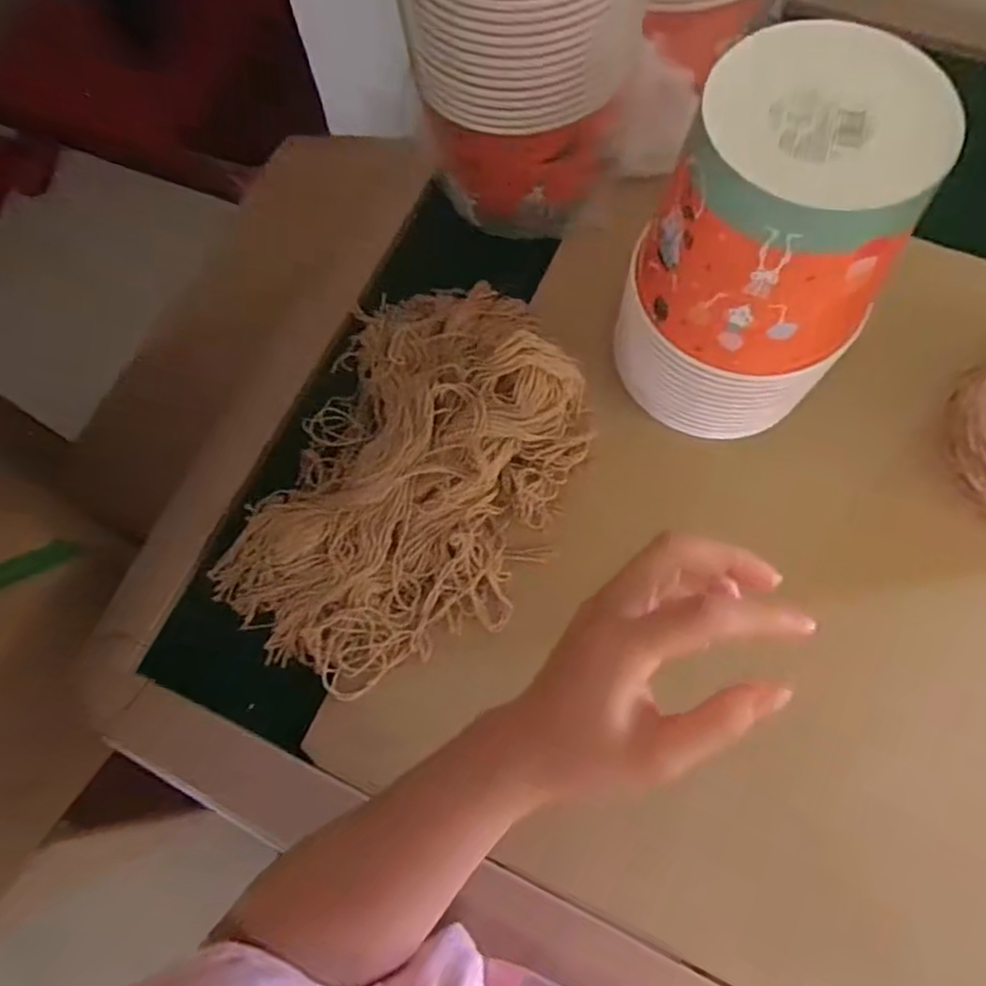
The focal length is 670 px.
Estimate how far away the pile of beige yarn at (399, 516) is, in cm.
49.2
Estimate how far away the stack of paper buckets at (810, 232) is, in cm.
43.9
